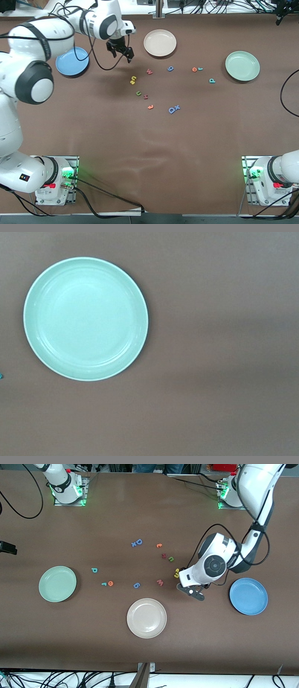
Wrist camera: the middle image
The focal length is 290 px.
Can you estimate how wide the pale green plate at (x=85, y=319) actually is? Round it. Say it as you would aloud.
Twenty centimetres.
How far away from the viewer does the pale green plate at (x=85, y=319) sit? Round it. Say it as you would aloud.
Forty-eight centimetres.
